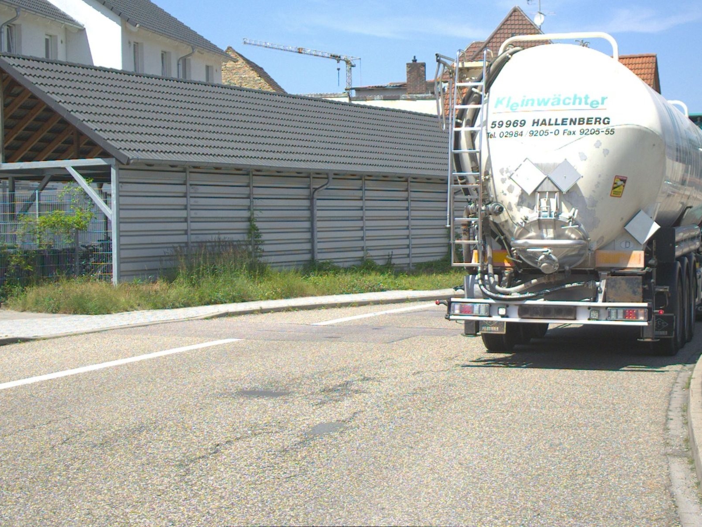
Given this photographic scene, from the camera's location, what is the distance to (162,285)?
2811 cm

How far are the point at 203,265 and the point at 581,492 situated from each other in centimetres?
2074

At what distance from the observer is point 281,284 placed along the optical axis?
3104cm

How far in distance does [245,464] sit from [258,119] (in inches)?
997

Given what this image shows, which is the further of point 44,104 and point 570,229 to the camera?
point 44,104

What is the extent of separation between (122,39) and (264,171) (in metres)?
19.7

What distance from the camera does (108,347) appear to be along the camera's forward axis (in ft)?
65.7

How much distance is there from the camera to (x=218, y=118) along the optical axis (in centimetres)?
3332

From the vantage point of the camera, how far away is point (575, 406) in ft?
45.0

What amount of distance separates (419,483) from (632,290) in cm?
788

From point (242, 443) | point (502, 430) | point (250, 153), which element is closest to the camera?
point (242, 443)

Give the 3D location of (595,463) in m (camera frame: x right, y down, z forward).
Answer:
(1.68, 1.36, 10.38)

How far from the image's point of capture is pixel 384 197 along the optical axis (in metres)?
37.8

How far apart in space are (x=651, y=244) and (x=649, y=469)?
738 cm

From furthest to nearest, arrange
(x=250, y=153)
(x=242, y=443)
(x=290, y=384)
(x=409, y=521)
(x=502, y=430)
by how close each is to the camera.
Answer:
(x=250, y=153) → (x=290, y=384) → (x=502, y=430) → (x=242, y=443) → (x=409, y=521)

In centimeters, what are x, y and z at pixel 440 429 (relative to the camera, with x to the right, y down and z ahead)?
(71, 131, 1195)

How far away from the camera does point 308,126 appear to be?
3686 cm

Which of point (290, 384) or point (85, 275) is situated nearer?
point (290, 384)

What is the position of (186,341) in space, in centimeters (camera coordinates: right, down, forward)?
(-230, 109, 2102)

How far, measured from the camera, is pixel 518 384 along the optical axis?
15.7 meters

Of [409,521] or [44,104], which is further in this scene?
[44,104]

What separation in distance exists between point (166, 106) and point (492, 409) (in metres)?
19.8

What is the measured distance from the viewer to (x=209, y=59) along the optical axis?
2297 inches
